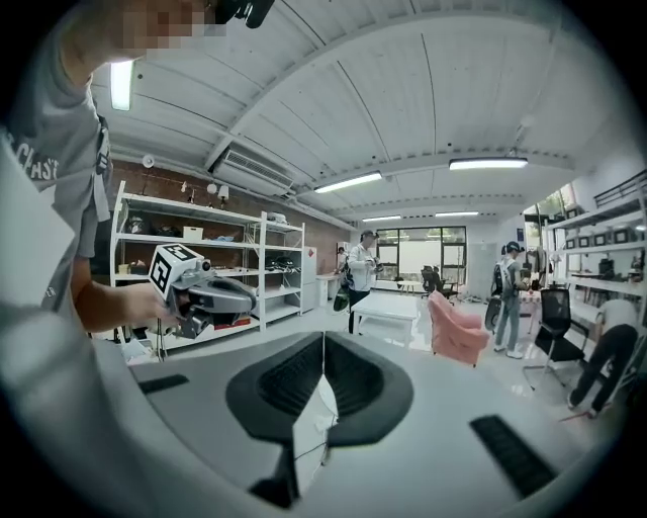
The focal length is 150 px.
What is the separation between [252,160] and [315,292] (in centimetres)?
199.6

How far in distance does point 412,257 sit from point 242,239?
11.587 feet

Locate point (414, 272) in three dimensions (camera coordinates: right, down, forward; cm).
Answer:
(216.4, 29.5, 332.8)

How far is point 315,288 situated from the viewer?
95.19 inches

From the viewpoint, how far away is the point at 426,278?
8.935 feet

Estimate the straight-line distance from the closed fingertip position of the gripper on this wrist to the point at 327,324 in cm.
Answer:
189.8

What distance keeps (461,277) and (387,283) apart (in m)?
1.772

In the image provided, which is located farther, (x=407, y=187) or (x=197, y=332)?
(x=407, y=187)

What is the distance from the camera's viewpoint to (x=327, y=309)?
242.3 centimetres

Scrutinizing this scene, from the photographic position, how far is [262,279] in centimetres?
153.7

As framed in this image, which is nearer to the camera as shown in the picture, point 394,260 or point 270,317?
point 270,317

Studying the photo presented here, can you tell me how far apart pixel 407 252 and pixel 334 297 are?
209.1cm

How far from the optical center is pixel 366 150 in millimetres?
1278

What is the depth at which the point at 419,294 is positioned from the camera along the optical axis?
3.156m

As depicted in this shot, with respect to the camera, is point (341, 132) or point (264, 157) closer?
point (341, 132)

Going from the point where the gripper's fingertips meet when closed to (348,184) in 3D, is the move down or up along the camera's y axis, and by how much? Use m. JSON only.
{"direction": "up", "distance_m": 0.875}

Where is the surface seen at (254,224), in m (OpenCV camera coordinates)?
(-0.850, -0.440, 1.732)

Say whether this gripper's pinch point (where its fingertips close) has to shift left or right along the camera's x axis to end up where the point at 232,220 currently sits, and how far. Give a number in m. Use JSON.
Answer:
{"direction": "left", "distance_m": 0.968}

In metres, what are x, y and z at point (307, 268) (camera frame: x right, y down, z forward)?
(-0.243, 0.123, 2.229)

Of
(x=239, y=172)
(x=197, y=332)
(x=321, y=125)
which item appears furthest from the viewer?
(x=239, y=172)

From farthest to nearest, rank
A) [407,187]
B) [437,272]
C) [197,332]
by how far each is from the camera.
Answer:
[437,272] → [407,187] → [197,332]

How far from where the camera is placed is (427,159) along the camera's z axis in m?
1.187

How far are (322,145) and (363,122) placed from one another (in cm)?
44.2

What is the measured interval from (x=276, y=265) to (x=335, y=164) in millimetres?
1358

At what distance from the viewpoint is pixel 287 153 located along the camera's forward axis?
4.453ft

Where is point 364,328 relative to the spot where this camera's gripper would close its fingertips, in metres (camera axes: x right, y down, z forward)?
(0.271, 0.394, 0.832)

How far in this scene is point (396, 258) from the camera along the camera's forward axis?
3524mm
